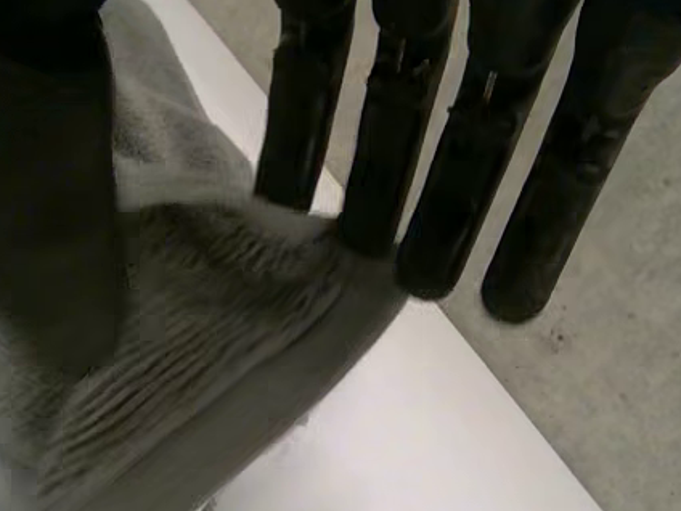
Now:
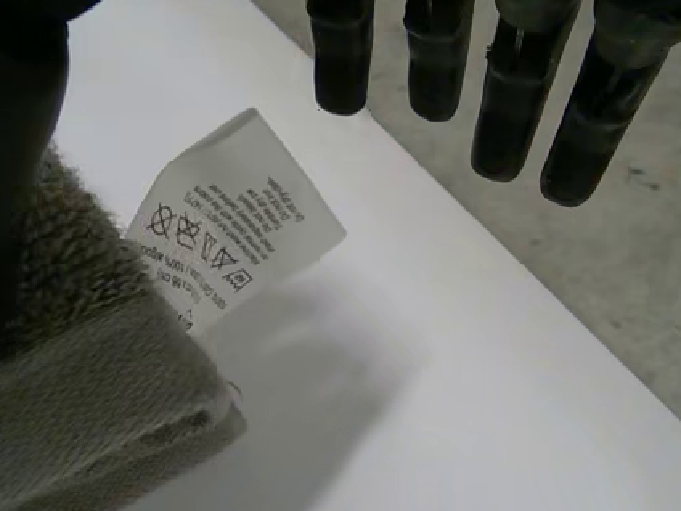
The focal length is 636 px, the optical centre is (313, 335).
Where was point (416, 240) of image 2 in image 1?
out of view
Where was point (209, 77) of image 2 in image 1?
[407, 377]
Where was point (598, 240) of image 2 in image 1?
out of view
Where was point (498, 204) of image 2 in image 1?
[612, 489]
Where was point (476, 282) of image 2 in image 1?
out of view
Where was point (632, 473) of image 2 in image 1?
out of view
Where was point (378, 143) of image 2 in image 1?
[516, 424]
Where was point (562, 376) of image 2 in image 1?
out of view
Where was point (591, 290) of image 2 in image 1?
out of view
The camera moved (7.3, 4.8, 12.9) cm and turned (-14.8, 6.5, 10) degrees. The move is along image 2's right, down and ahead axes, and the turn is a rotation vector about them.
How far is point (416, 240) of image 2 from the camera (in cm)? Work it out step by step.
In image 1: out of view, so can't triangulate
Depth: about 40.9 cm
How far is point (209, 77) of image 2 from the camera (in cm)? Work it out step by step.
In image 1: (407, 377)
Lens distortion: small
Corrected for the turn = (407, 377) rotated by (14.8, -6.5, -10) degrees = (327, 201)
Parallax in y = 201 - 77 = 124 px
Pixels from centre = 201 - 335 = -134 px
Depth = (focal length * move down - pixels from centre * move ahead) / parallax = (636 * 4.8 - (-134) * 12.9) / 124 = (3052.8 - (-1728.6)) / 124 = 4781.4 / 124 = 38.6 cm
